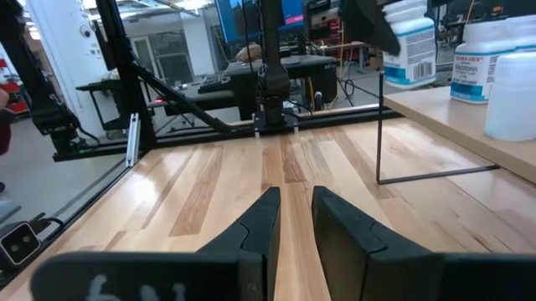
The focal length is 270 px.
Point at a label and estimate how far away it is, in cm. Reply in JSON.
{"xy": [410, 67], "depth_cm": 28.1}
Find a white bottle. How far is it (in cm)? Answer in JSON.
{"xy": [488, 44], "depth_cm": 27.3}
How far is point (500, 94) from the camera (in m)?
0.205
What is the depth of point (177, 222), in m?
0.421
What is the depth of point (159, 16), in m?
3.571
